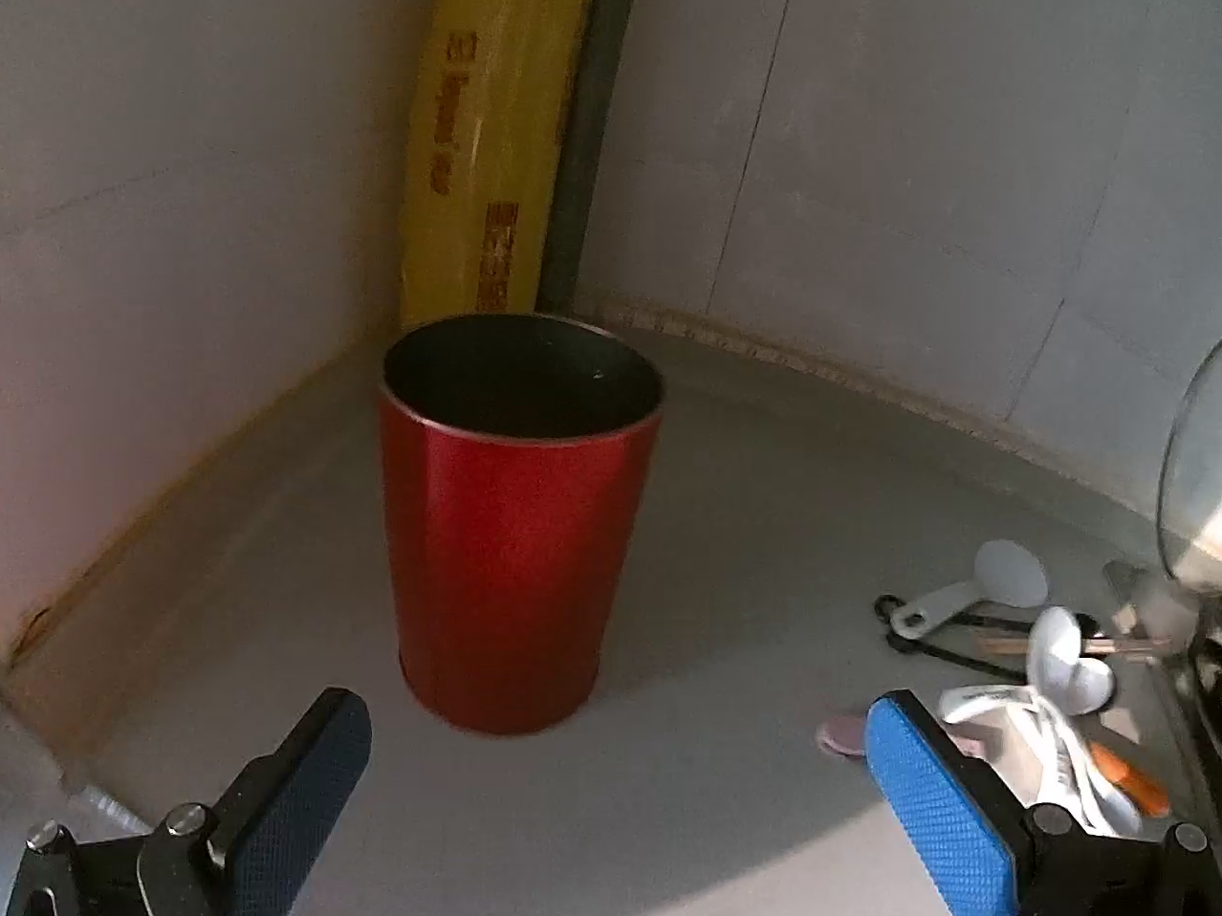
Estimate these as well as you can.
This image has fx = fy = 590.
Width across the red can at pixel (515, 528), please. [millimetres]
80 mm.

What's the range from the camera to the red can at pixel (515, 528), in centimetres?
16.6 cm.

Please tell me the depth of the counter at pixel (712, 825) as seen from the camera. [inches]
8.3 in.

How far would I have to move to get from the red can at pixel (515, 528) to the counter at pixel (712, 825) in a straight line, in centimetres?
14.4 cm.

